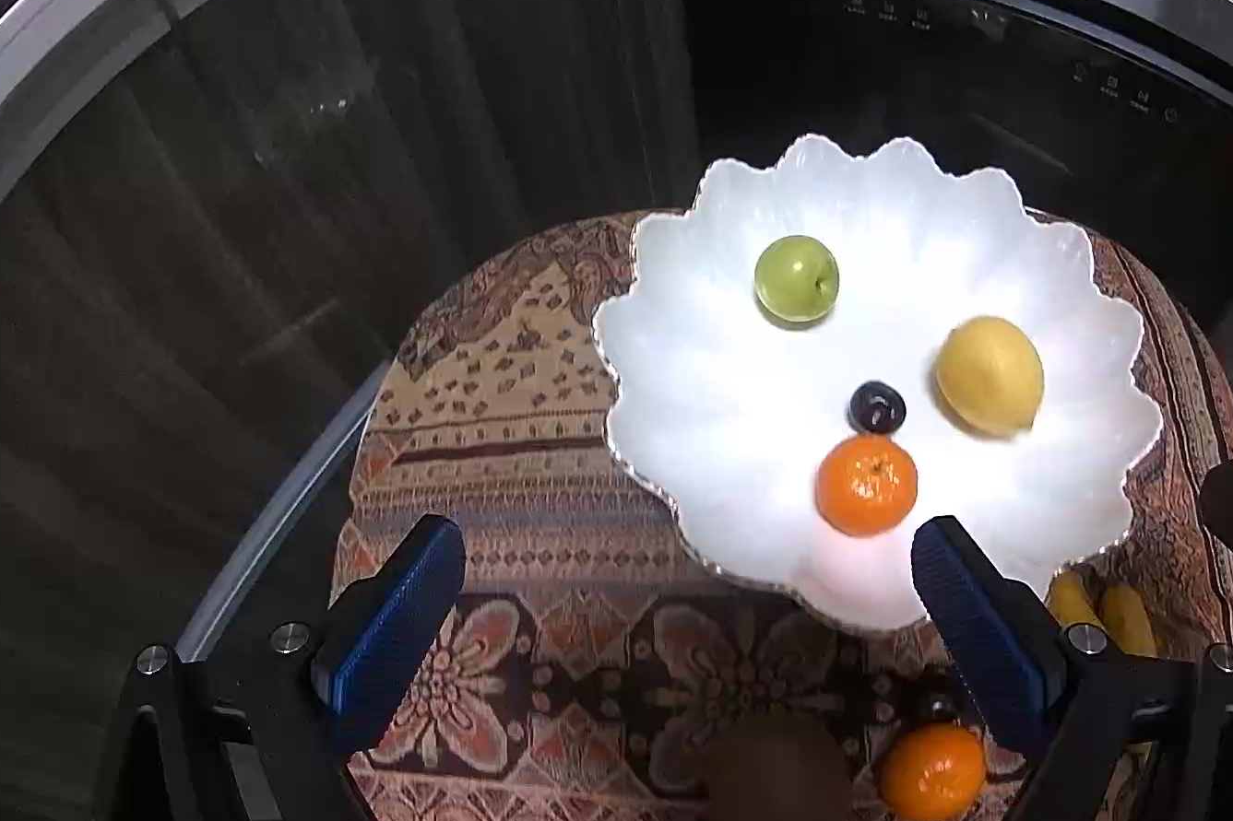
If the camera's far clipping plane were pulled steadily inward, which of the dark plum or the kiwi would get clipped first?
The dark plum.
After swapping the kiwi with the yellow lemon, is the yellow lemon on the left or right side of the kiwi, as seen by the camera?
Left.
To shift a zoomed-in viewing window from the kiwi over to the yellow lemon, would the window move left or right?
Right.
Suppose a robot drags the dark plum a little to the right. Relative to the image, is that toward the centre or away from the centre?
Away from the centre.
